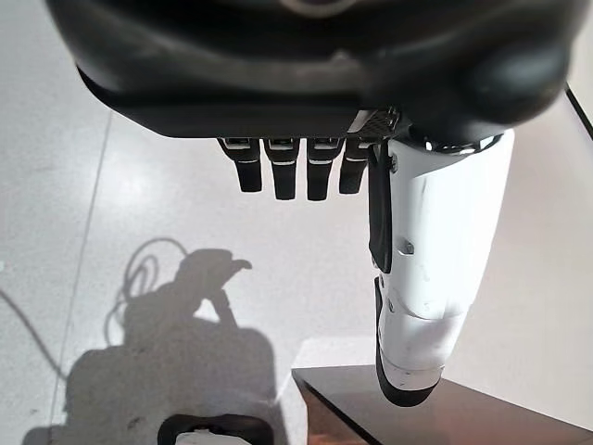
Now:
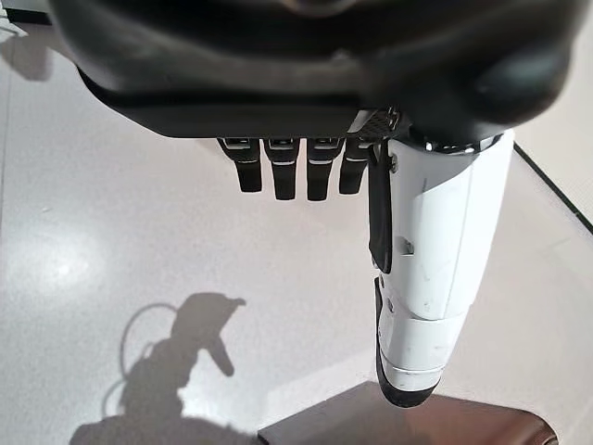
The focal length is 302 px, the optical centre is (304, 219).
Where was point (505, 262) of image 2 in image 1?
[573, 297]
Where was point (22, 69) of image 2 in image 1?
out of view
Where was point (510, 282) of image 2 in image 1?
[573, 318]
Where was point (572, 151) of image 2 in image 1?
out of view
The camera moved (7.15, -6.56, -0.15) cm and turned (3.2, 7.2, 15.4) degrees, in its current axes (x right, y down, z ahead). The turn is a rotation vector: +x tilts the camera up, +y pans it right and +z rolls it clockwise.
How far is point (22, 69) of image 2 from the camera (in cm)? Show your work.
Same point in image 1: out of view, so can't triangulate
Estimated depth ≈ 73.8 cm
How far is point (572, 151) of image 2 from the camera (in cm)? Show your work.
Same point in image 1: out of view, so can't triangulate
Estimated depth ≈ 132.6 cm
